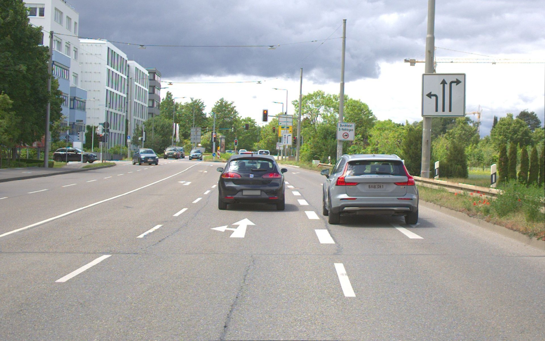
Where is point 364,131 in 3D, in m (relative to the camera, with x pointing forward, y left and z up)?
(67.49, -6.54, 2.47)

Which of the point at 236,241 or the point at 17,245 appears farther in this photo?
the point at 236,241

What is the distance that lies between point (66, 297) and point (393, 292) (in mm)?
3493

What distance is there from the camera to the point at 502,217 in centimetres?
1922

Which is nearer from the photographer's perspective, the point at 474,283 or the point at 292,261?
the point at 474,283

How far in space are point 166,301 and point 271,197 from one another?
14.2 meters

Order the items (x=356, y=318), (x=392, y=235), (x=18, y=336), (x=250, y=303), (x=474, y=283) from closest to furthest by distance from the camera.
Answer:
(x=18, y=336), (x=356, y=318), (x=250, y=303), (x=474, y=283), (x=392, y=235)

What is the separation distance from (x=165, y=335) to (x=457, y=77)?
2684 centimetres

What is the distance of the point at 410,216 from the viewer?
1924 centimetres

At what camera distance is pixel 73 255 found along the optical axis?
13999 mm

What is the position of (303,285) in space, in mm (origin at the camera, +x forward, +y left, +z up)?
(11169, -374, -1346)

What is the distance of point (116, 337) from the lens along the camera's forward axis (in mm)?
7932

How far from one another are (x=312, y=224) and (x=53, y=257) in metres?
8.05

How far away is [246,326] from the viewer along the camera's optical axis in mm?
8576

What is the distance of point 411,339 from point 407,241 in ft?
29.1

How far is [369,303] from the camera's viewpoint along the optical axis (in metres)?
9.84

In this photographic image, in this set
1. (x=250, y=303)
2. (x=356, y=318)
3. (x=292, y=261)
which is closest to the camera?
(x=356, y=318)

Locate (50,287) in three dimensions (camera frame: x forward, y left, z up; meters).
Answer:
(10.81, 2.45, -1.33)

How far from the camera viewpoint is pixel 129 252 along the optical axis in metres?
14.5

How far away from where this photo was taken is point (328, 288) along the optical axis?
35.7 ft

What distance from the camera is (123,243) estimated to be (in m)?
16.0

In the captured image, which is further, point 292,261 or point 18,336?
point 292,261

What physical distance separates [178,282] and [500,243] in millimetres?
7347
